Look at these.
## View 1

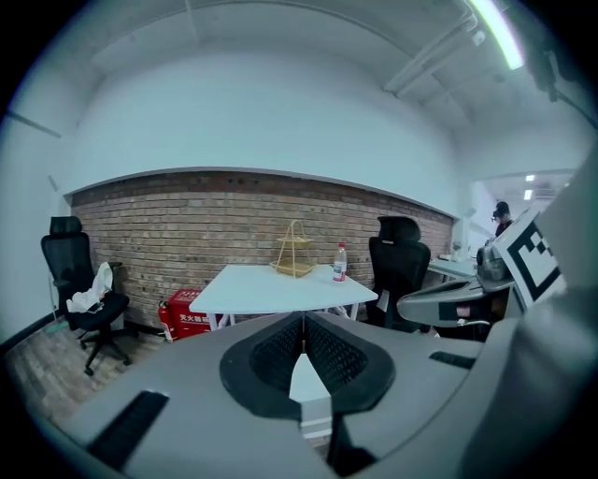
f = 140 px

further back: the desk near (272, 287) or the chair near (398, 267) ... The chair
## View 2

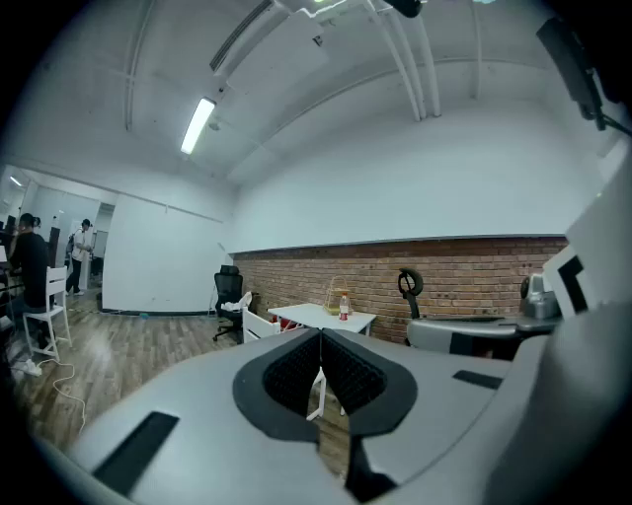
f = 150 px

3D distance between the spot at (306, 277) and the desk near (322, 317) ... 702 mm
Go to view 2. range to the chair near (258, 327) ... 682 mm
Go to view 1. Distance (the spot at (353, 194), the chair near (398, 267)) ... 694 mm
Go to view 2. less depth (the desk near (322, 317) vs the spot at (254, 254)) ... The desk near (322, 317)
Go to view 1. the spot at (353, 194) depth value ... 1152 mm
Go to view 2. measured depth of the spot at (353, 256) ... 1481 mm
